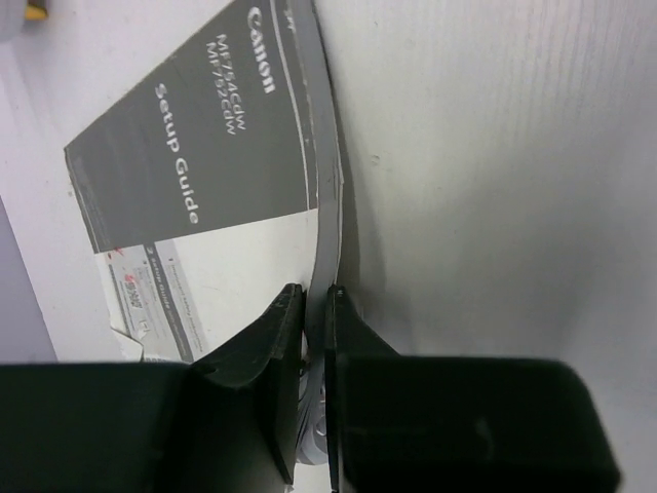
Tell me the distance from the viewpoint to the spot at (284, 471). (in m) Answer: 0.090 m
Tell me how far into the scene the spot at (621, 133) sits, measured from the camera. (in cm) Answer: 10.0 cm
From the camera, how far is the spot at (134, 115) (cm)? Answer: 23.1 cm
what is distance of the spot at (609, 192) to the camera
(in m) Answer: 0.106 m
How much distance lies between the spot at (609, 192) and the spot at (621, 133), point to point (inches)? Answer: 0.6 in
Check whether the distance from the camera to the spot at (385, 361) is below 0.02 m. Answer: No
